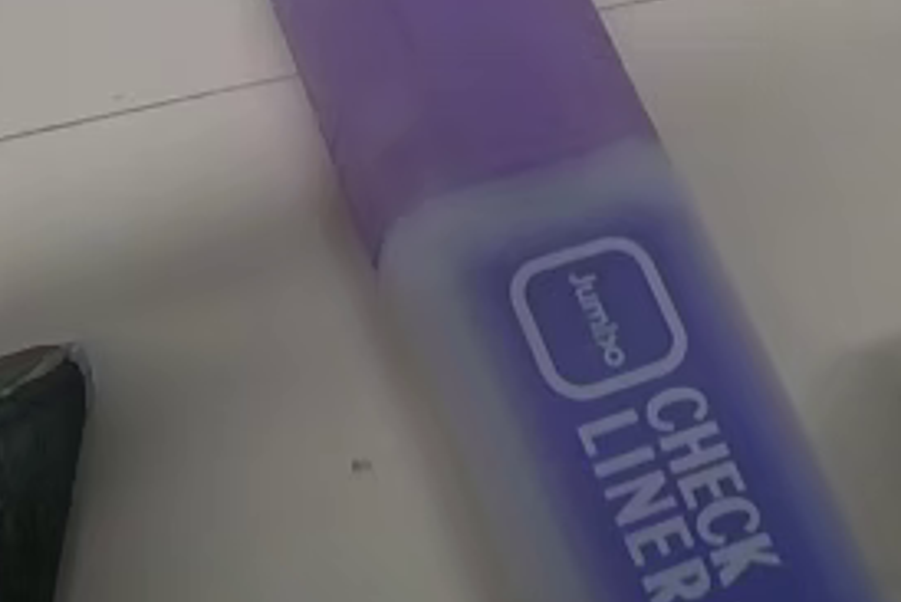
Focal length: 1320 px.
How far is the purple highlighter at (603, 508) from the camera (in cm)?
9.9
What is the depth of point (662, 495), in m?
0.094
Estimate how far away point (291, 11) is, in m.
0.115
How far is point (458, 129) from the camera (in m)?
0.105
